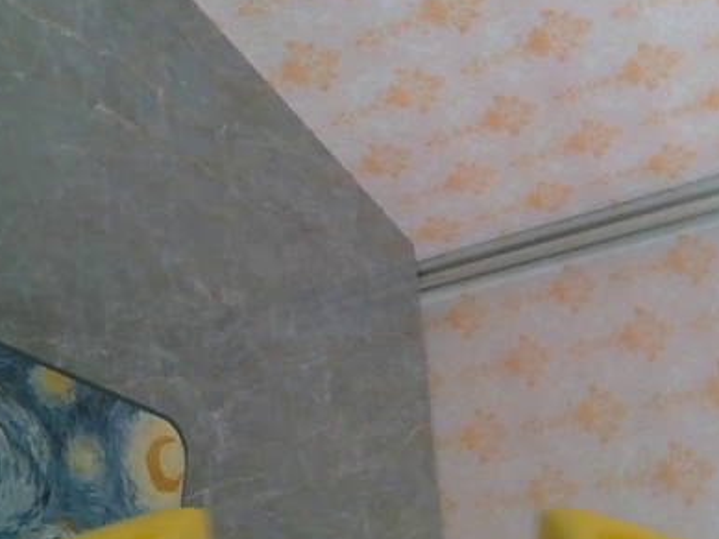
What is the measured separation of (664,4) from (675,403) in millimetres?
369

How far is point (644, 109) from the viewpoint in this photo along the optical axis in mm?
661

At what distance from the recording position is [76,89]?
0.382 m

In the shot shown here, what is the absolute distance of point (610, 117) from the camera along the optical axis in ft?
2.188

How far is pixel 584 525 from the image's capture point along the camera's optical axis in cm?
8.4

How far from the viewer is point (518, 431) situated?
0.755m

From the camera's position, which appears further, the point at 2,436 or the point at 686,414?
the point at 686,414

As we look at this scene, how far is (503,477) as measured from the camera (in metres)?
0.742

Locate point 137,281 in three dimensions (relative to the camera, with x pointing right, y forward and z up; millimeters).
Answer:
(-117, 384, -6)

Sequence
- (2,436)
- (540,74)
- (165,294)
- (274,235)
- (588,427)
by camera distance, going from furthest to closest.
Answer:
(588,427) → (540,74) → (274,235) → (165,294) → (2,436)

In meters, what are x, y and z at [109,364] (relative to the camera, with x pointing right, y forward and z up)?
(-0.121, 0.351, -0.046)

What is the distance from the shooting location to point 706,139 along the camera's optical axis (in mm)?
698

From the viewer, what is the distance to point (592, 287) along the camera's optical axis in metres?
0.787

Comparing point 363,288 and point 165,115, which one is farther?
point 363,288

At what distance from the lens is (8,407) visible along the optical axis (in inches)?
8.05

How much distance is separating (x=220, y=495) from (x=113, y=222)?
0.160m

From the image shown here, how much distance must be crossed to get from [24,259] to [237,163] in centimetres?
21.7

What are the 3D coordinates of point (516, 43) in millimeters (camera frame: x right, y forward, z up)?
(127, 586, 182)

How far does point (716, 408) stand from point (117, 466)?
61.0 cm

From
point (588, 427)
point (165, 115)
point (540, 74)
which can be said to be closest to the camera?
point (165, 115)

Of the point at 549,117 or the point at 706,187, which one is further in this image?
the point at 706,187

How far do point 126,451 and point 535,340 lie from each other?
61.2cm

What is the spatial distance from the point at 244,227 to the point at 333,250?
0.458 feet
